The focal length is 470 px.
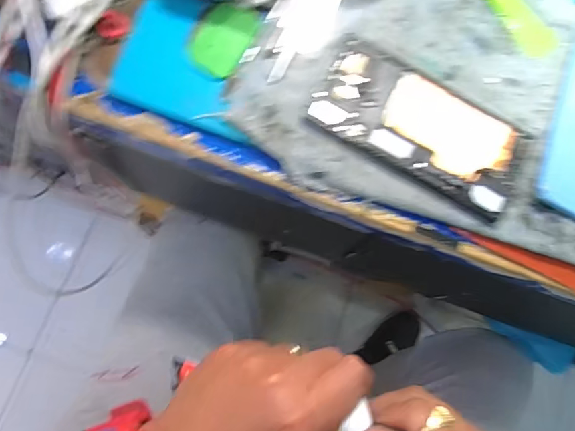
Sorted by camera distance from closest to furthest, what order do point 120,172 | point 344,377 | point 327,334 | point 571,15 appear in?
point 344,377 → point 571,15 → point 120,172 → point 327,334

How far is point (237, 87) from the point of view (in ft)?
1.14

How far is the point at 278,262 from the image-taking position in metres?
1.07

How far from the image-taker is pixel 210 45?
0.35 meters

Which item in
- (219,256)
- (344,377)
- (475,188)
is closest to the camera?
(344,377)

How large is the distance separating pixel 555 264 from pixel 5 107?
41.8cm

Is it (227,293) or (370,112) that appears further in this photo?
(227,293)

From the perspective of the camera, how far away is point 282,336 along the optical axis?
1.08 meters

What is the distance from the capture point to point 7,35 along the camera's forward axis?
341mm

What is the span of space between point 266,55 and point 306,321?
83.3 cm

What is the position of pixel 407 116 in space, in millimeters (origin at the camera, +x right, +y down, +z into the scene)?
(89, -71, 337)

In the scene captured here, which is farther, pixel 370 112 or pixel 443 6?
pixel 443 6

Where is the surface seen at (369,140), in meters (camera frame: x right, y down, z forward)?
(0.060, -0.053, 0.335)

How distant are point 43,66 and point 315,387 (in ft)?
0.90

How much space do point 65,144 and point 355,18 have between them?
23.3 cm

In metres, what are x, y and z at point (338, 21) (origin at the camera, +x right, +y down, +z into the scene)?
(0.041, -0.145, 0.361)

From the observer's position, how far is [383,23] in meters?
0.36

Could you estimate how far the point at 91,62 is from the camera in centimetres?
35.0

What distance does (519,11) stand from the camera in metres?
0.37

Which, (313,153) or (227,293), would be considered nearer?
(313,153)

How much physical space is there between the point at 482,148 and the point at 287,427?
0.24 metres

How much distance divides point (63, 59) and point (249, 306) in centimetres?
33.6

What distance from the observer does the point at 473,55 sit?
1.205ft
